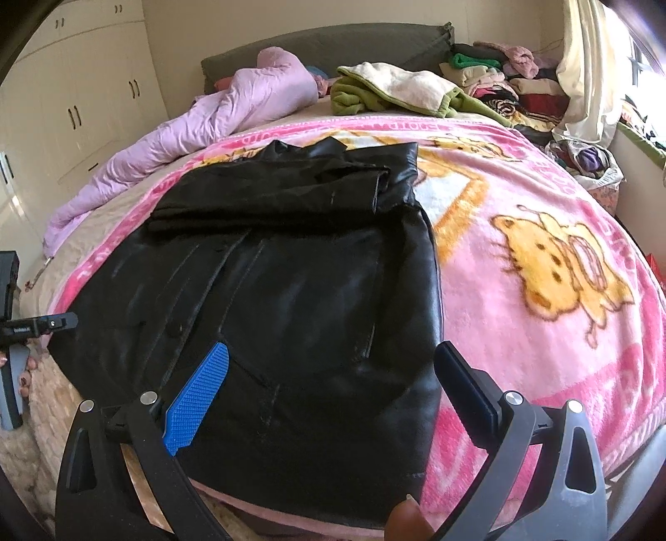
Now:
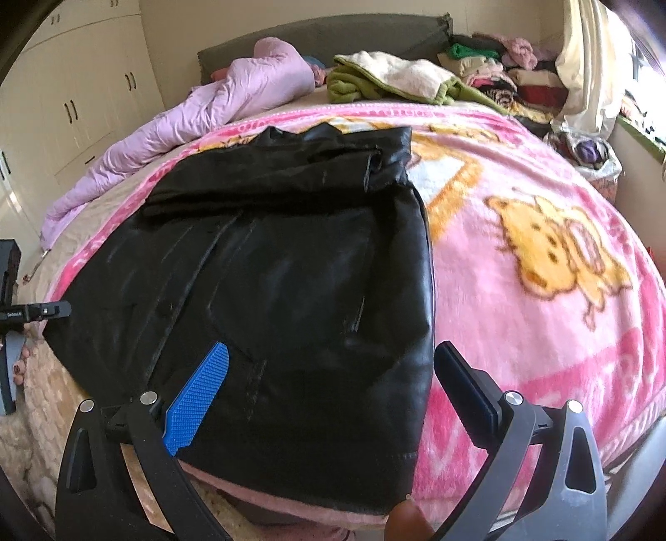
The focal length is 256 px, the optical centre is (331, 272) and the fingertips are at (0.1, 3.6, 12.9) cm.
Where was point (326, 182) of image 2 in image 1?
[335, 203]
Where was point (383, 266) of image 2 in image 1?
[392, 292]
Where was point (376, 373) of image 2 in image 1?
[387, 400]
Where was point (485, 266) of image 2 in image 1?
[491, 289]
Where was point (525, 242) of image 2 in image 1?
[531, 262]
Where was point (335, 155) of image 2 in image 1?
[343, 175]
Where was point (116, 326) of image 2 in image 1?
[124, 344]
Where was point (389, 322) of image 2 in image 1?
[400, 349]
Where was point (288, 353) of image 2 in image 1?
[301, 379]
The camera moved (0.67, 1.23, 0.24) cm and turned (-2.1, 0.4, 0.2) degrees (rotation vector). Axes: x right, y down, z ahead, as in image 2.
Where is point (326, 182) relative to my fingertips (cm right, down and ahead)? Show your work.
Match in image 1: (335, 203)
Lens distortion: too large to triangulate
Depth by eye ≈ 25.9 cm
Right of the camera ≈ -0.5 cm
Down from the camera ≈ -9.6 cm
From the fingertips = (right, down, depth) - fingertips = (-0.5, -9.6, 25.9) - (0.1, 3.6, 12.9) = (-0.6, -13.2, 13.0) cm
Would closing now pinch that exact spot? no
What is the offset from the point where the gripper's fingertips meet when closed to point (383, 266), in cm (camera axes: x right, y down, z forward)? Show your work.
Match in image 1: (392, 292)
Lens distortion: small
With the camera's turn undone = (392, 292) rotated by (2.1, -0.4, -0.2) degrees = (390, 282)
Shift in y = 282 - 266 = 16 px
Pixels from centre = 282 - 272 = 10 px
Depth = (focal length × move down - pixels from centre × move ahead) / shift = (256 × 1.23 - 10 × 0.24) / 16 = (314.88 - 2.4) / 16 = 312.48 / 16 = 19.5 cm
Right of the camera = (x - centre x) × depth / focal length = (383 - 331) × 19.5 / 256 = 4.0 cm
Down from the camera = (y - centre y) × depth / focal length = (266 - 272) × 19.5 / 256 = -0.5 cm
From the fingertips = (right, down, depth) - fingertips = (4.0, -0.5, 19.5) - (0.1, 3.6, 12.9) = (3.9, -4.1, 6.6) cm
Would closing now pinch that exact spot? no
